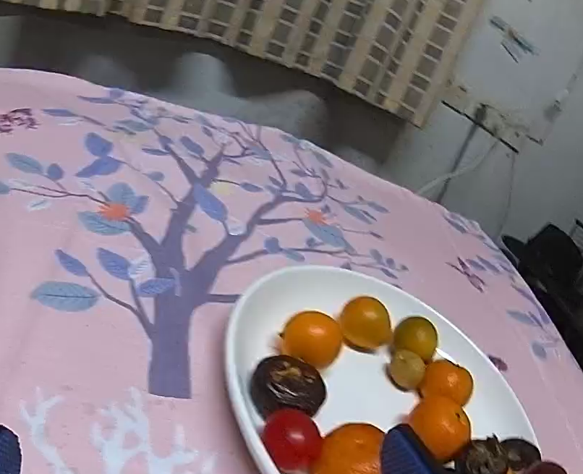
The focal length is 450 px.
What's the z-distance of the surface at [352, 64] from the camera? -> approximately 94.5 centimetres
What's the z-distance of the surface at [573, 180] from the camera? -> approximately 135.7 centimetres
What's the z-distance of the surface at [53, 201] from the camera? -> approximately 31.8 centimetres
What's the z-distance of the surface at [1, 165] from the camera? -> approximately 32.7 centimetres
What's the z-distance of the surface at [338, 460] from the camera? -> approximately 19.3 centimetres
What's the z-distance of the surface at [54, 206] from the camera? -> approximately 31.3 centimetres
